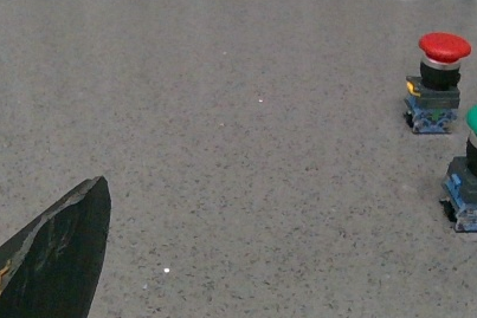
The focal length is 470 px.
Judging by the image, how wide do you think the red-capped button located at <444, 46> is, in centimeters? roughly 3.6 centimeters
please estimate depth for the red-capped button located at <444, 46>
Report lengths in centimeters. Approximately 35.2 centimeters.
